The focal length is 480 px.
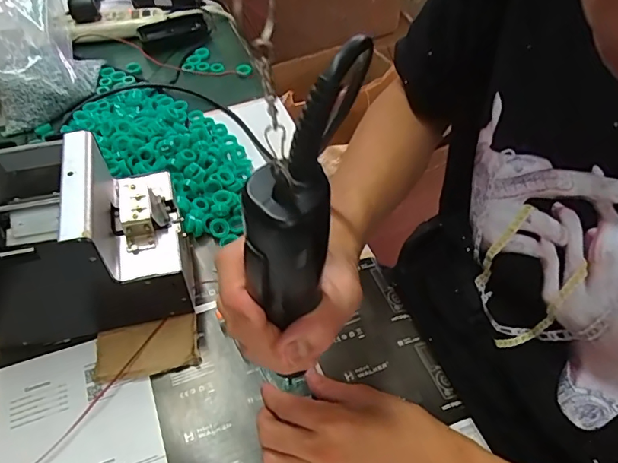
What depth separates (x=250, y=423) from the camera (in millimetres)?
410

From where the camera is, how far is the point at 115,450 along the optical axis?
0.389 m

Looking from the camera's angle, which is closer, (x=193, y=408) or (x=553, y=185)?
(x=553, y=185)

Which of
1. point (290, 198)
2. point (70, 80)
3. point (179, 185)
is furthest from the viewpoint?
point (70, 80)

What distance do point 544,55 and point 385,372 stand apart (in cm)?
28.6

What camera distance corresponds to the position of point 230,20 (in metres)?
0.814

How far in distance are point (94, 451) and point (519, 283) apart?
1.225 feet

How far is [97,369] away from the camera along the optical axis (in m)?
0.424

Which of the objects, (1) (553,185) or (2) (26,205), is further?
(2) (26,205)

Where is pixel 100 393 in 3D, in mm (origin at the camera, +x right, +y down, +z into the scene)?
(-186, 144, 413)

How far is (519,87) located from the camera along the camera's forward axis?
334 mm

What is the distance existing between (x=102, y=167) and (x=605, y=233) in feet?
1.349

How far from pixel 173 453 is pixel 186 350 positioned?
88 millimetres

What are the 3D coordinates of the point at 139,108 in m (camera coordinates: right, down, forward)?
(-0.228, -0.166, 0.629)

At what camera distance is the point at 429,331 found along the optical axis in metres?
0.538

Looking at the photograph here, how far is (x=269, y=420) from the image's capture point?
1.250ft

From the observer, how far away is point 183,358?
435mm

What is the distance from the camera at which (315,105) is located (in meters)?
0.178

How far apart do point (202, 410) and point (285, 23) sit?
0.905 meters

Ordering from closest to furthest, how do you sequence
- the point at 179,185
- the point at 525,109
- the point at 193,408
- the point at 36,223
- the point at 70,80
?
the point at 525,109 < the point at 36,223 < the point at 193,408 < the point at 179,185 < the point at 70,80

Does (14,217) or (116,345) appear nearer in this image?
(14,217)

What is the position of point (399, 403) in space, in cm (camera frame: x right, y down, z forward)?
(6.9, 13.3, 37.4)

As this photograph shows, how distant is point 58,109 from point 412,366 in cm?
55.4
